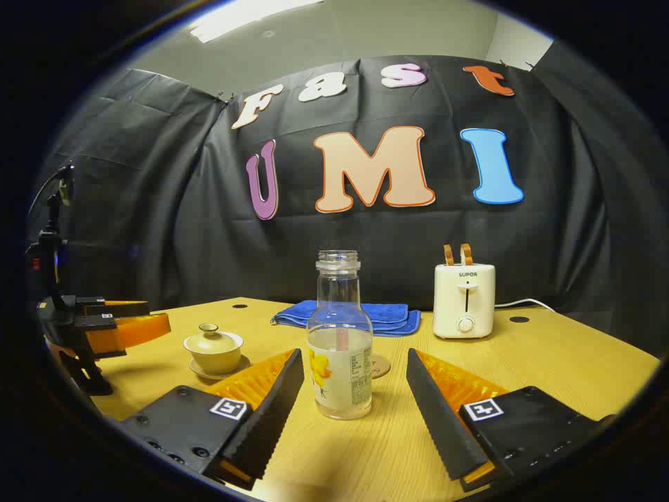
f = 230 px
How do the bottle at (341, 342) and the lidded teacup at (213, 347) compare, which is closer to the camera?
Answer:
The closer one is the bottle.
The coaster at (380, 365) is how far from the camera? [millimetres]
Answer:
I'd say 301 mm.
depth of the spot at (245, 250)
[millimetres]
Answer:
875 mm or so.
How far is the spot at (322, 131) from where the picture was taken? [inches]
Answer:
28.6 in.
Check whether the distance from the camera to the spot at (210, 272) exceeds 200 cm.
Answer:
No
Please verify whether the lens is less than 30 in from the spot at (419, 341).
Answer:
Yes
